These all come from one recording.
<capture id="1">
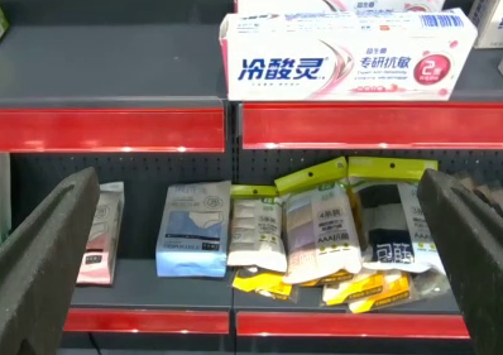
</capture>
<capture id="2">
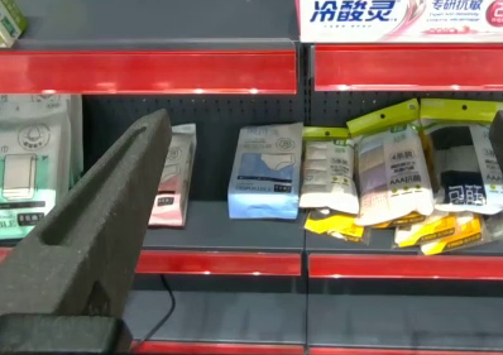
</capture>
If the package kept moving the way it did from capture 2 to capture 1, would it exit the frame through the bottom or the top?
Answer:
the bottom
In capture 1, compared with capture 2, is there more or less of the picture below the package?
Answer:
less
